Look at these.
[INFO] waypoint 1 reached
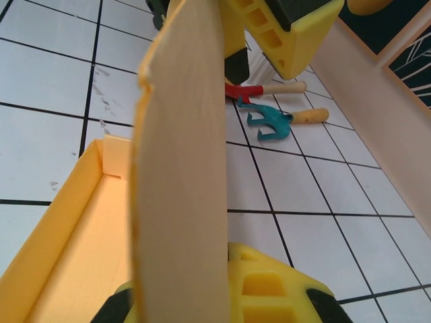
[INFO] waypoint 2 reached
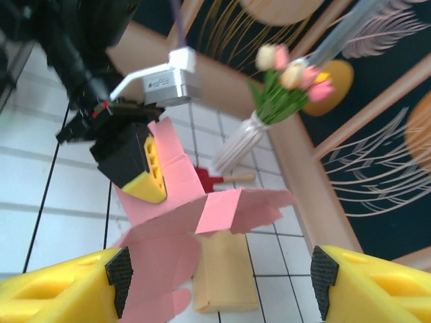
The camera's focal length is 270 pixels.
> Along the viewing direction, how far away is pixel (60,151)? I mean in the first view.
Pixel (60,151) sits about 0.233 m away.
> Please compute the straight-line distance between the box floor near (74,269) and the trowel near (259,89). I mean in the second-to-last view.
Approximately 0.369 m.
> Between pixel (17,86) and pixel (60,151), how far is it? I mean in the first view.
It comes to 0.087 m.
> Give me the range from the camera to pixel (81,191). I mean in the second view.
0.465 m, roughly.
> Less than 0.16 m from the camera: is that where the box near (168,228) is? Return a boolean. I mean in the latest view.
False
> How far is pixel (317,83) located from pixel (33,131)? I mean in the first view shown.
Roughly 0.592 m in a straight line.
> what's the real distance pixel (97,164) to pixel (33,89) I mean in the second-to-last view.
Around 0.121 m.
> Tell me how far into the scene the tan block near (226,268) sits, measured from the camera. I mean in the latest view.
The camera is 0.474 m from the tan block near (226,268).
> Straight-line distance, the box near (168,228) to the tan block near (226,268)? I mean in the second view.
About 0.202 m apart.
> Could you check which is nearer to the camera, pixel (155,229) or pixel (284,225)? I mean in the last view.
That would be pixel (155,229).
